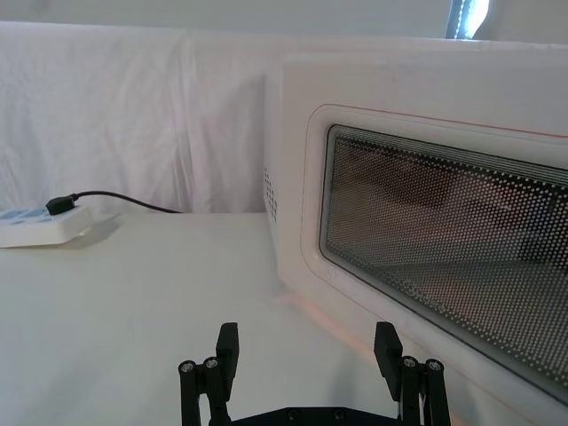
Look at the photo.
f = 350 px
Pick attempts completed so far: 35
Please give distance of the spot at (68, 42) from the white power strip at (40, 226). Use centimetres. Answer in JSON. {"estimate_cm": 30.9}
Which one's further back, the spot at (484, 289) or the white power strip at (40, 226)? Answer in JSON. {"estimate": "white power strip at (40, 226)"}
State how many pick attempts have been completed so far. 35 pick attempts have been completed so far.
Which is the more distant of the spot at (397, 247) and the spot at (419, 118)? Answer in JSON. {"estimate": "spot at (397, 247)"}
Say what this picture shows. A black two-fingered gripper faces a white microwave on a white table, with a power strip and a black plug to the left and a white cloth behind.
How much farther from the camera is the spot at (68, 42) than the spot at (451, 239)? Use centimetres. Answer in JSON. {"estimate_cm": 33.3}
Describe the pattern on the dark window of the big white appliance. The dark window is covered in a fine mesh of small dots.
